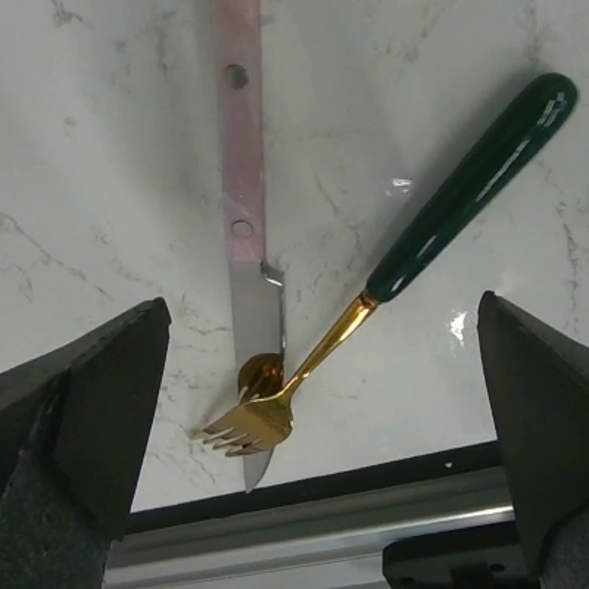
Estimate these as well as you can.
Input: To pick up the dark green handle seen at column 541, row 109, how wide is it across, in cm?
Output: It's about 1.2 centimeters across.
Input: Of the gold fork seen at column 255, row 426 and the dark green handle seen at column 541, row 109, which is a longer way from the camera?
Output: I think the gold fork.
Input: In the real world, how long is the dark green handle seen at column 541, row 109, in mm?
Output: Around 81 millimeters long.
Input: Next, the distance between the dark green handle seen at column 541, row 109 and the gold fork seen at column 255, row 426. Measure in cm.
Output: roughly 14.2 centimeters
